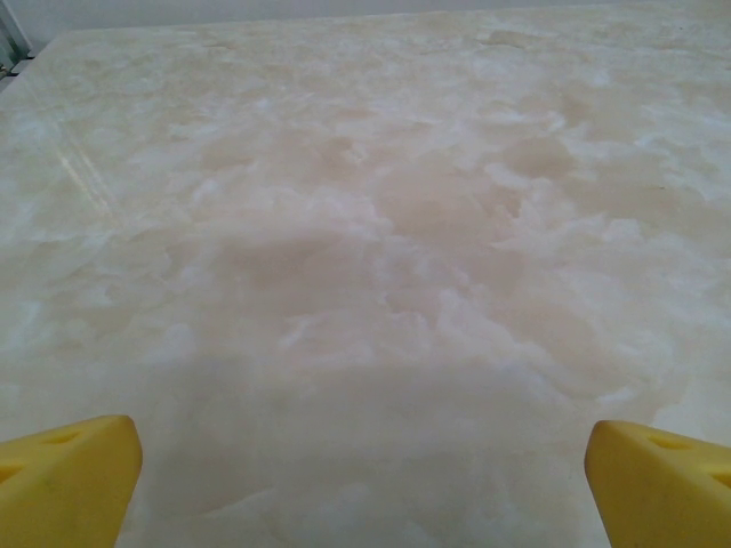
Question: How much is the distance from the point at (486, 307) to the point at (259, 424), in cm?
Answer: Best guess: 9.8 cm.

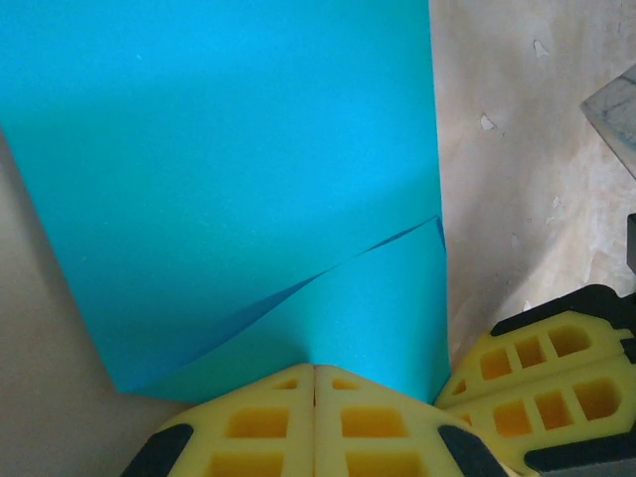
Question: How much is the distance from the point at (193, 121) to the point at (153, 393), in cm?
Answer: Best guess: 4.9 cm.

